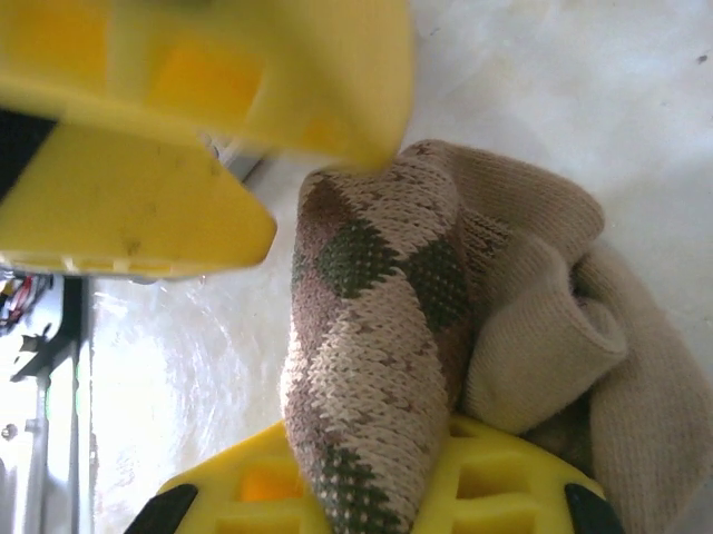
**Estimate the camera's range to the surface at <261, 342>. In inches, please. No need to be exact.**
The surface at <261, 342> sits about 6 inches away.

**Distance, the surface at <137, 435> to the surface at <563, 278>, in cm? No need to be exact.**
About 18 centimetres.

